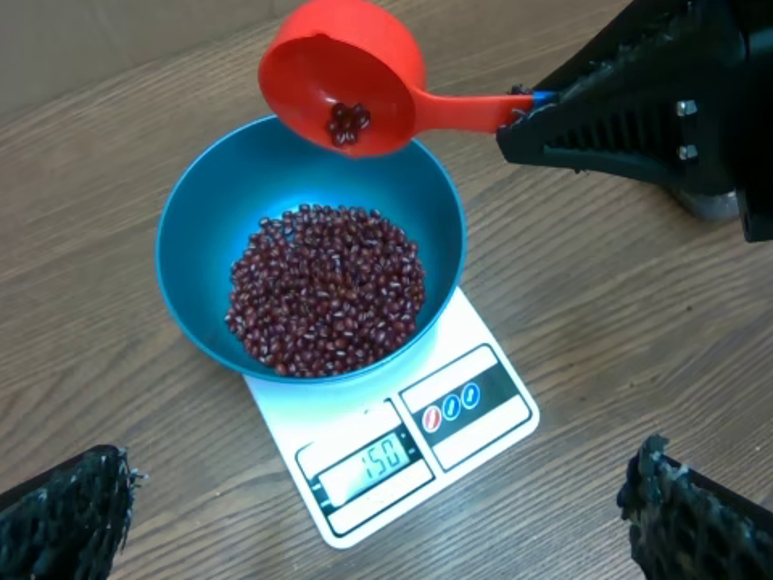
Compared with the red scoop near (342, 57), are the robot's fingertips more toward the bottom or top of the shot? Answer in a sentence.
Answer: The robot's fingertips are nearer the bottom of the shot than the red scoop near (342, 57).
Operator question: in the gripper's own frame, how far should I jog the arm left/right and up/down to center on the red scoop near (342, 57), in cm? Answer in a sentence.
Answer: In the gripper's frame, pointing the fingers straight at the red scoop near (342, 57) calls for a shift of 1.5 centimeters to the left and 6.5 centimeters up.
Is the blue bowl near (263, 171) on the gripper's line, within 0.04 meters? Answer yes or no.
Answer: No
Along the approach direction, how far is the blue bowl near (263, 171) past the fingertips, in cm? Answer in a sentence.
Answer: Along where the gripper points, the separation between its tips and the blue bowl near (263, 171) is 26.5 centimeters.
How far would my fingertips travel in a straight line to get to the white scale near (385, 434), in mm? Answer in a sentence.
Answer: The white scale near (385, 434) is located 232 millimeters from the end effector's fingertips.
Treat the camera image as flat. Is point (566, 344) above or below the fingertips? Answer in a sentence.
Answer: Point (566, 344) appears above the fingertips in the camera image.
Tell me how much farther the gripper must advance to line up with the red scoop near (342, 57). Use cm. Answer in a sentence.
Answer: Projected onto the approach axis, the distance from the fingertips to the red scoop near (342, 57) comes to 13.2 centimeters.
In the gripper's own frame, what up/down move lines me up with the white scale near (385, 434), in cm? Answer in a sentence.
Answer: The up/down offset of the white scale near (385, 434) from the tool axis, in the end effector's frame, is 14.7 centimeters down.
